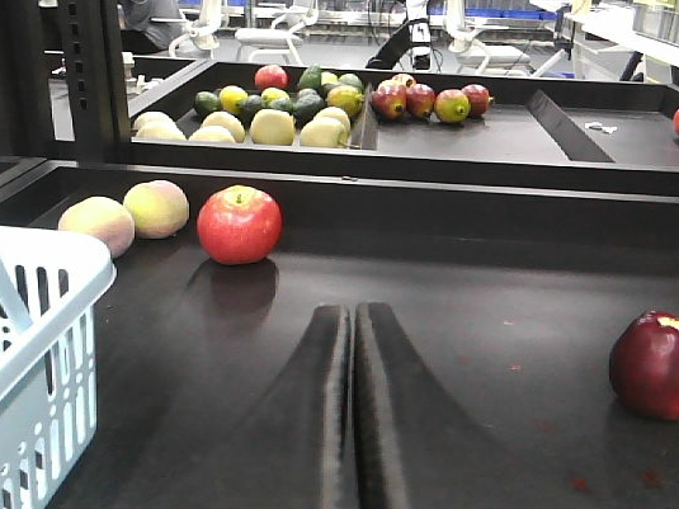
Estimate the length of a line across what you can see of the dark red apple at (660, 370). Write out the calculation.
Physical size ≈ 8.4 cm
Endpoints: (660, 311), (660, 418)
Size in pixels = 418 - 311 = 107 px
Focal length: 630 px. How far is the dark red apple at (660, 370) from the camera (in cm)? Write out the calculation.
Distance from the camera = focal length * physical size / size in pixels = 630 * 8.4 / 107 = 49.5 cm
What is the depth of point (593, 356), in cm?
60.7
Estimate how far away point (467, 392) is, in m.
0.550
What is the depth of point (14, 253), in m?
0.464
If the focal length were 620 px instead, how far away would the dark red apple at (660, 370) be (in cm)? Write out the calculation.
Distance from the camera = focal length * physical size / size in pixels = 620 * 8.4 / 107 = 48.7 cm
